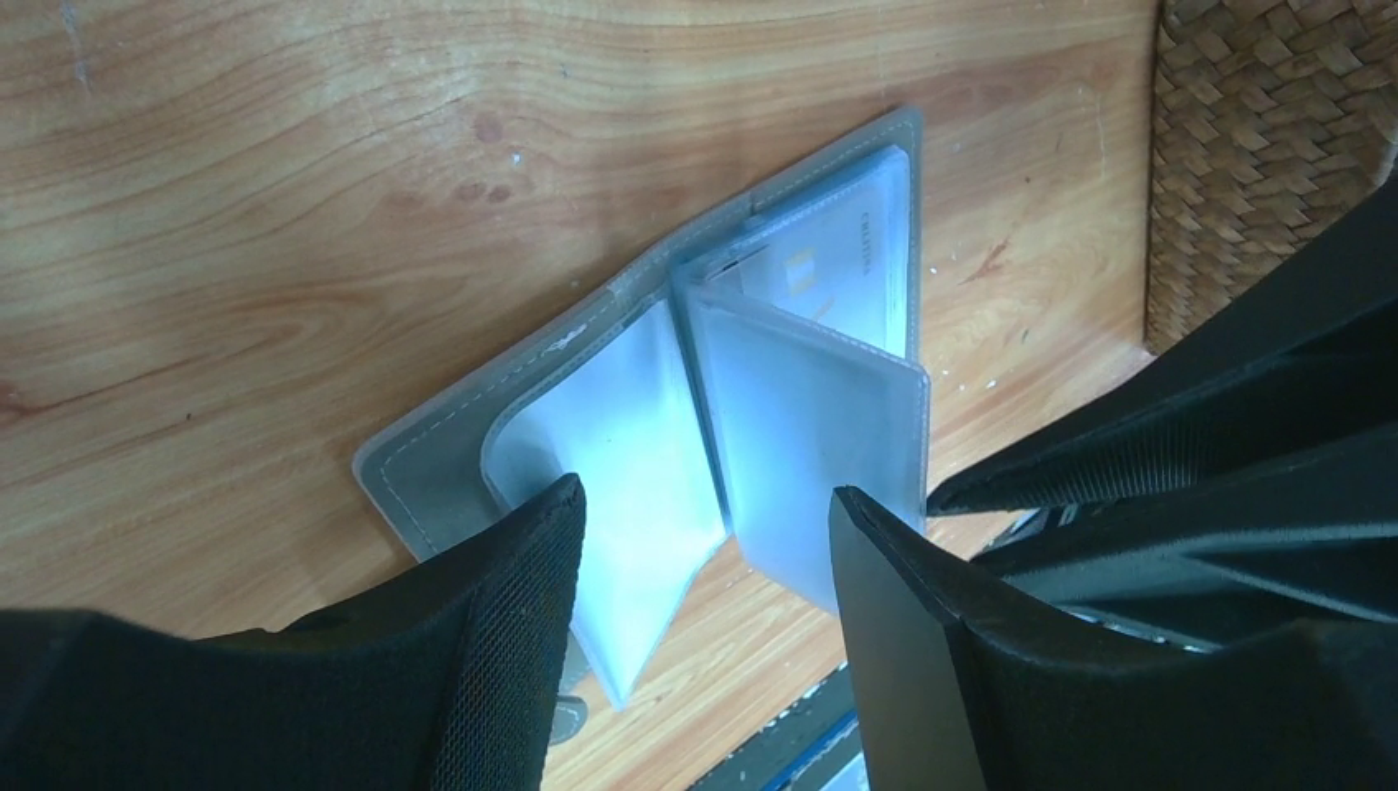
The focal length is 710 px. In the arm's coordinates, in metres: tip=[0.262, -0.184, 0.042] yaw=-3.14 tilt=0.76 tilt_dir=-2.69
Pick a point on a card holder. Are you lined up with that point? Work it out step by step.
Card holder: pixel (721, 388)
Spot straight below the gripper: (631, 430)
Offset right in the image ≈ 0.019 m
Offset up in the image ≈ 0.008 m
Image right, in the arm's axes = (cos(yaw), sin(yaw)) = (cos(-3.14), sin(-3.14)) = (-1.000, -0.002)
Image up, in the arm's axes = (-sin(yaw), cos(yaw)) = (0.002, -1.000)
Move = offset right · image right + offset up · image up = 0.019 · (-1.000, -0.002) + 0.008 · (0.002, -1.000) = (-0.019, -0.008) m
Goal = tip + move = (0.262, -0.184) + (-0.019, -0.008) = (0.243, -0.192) m
Distance to move = √((-0.019)² + (-0.008)²) = 0.021 m
Lined up (within 0.02 m)? 0.021 ≥ 0.02, so no
